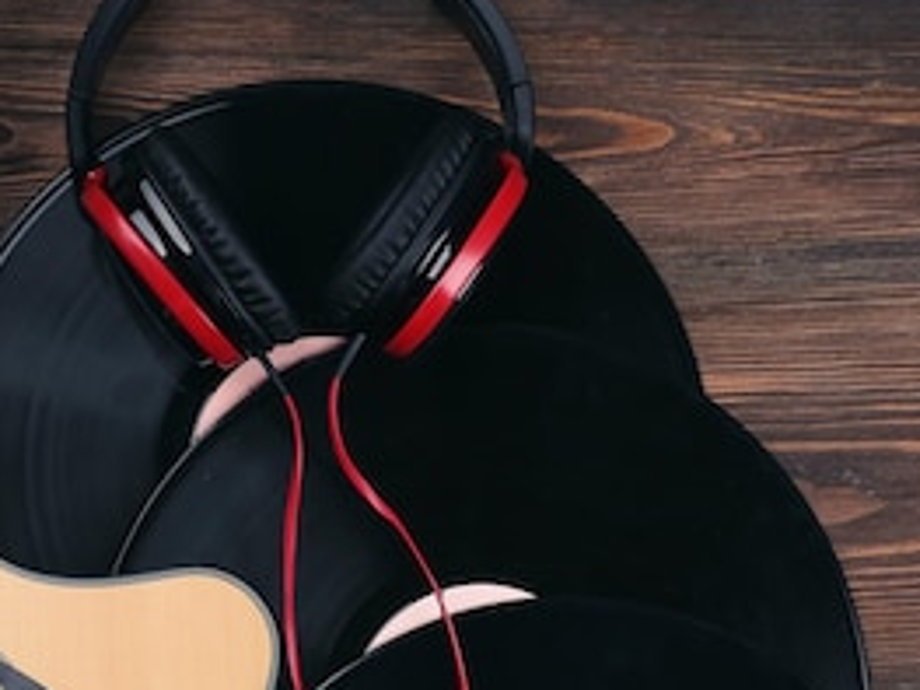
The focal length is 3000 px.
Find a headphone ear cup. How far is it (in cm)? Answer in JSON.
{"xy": [411, 229], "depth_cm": 105.6}
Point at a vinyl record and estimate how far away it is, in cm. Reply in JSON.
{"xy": [515, 506], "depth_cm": 108.3}
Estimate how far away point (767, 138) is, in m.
1.189
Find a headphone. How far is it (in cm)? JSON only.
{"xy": [390, 236], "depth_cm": 105.6}
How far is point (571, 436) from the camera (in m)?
1.089
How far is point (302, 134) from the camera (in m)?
1.105
